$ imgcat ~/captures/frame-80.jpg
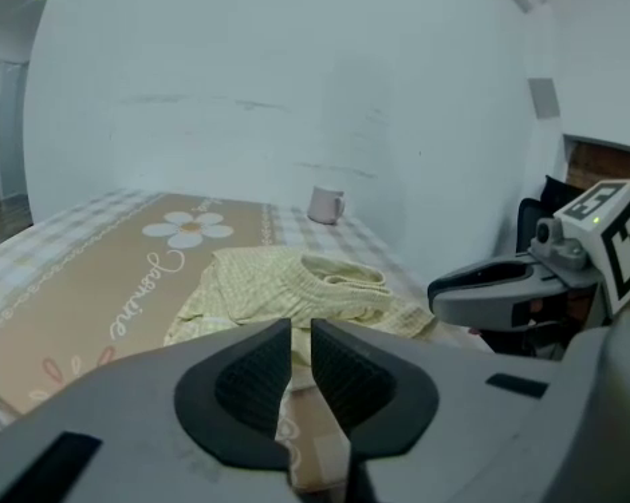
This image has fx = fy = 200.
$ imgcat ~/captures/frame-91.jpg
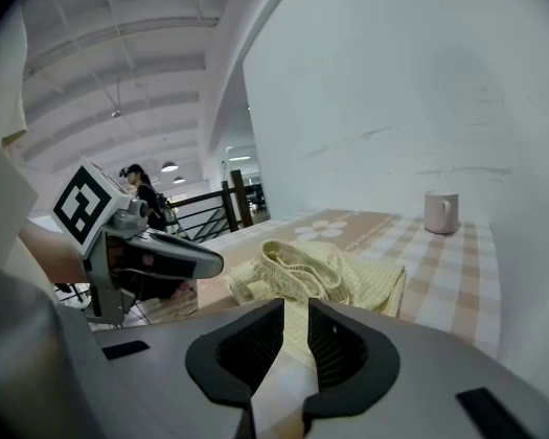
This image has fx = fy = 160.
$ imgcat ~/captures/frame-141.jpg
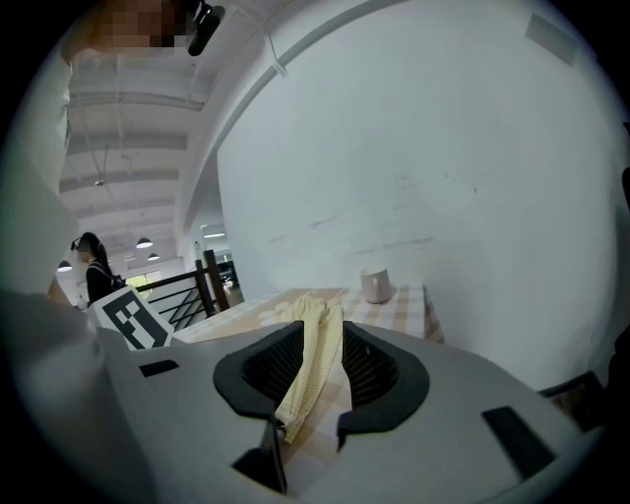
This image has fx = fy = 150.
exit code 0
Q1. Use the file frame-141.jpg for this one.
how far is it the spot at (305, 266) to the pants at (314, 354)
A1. Around 19 inches

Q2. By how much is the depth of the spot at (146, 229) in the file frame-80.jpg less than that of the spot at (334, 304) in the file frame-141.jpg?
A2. 7 inches

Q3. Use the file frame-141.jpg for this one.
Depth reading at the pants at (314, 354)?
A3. Around 10 inches

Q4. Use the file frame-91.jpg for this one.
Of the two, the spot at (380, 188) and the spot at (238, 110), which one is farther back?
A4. The spot at (238, 110)

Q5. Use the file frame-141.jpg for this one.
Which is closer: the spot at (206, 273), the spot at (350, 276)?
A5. The spot at (350, 276)

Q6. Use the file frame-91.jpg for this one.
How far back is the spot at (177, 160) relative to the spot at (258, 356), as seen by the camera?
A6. Around 183 inches

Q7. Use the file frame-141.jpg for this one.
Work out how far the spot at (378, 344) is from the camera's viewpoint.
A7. Around 3 inches

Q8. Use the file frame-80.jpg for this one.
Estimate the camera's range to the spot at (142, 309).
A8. Around 7 inches

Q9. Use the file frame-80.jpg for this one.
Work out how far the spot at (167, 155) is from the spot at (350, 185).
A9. Around 23 inches

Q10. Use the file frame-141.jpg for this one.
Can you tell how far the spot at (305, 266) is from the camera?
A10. Around 28 inches

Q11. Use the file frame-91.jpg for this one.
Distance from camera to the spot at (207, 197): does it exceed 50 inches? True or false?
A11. True

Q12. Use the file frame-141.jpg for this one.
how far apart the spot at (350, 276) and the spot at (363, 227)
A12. Around 8 inches

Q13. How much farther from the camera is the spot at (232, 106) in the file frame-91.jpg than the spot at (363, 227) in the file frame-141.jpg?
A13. 56 inches

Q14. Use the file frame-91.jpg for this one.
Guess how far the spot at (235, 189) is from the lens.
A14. Around 96 inches

